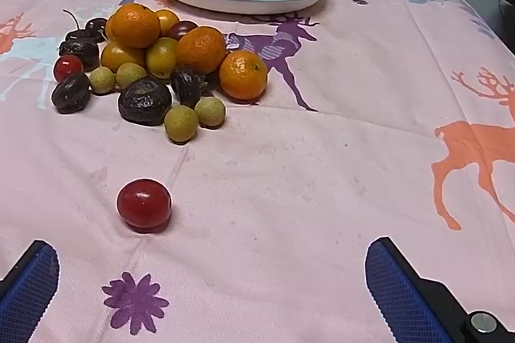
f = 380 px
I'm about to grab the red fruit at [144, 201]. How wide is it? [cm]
My estimate is 3.2 cm.
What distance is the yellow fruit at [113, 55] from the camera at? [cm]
The camera is 33.7 cm from the yellow fruit at [113, 55].
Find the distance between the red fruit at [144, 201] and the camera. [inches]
I'd estimate 8.4 in.
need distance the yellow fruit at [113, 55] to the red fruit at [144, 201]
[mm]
About 175 mm.
